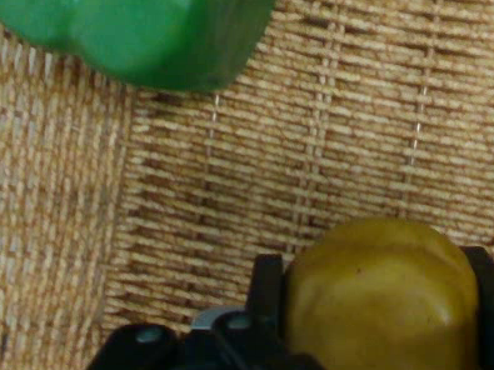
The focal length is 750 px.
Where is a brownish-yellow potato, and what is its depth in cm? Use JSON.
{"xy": [383, 295], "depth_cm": 16.0}
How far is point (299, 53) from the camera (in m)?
0.21
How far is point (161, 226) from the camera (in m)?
0.23
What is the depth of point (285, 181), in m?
0.22
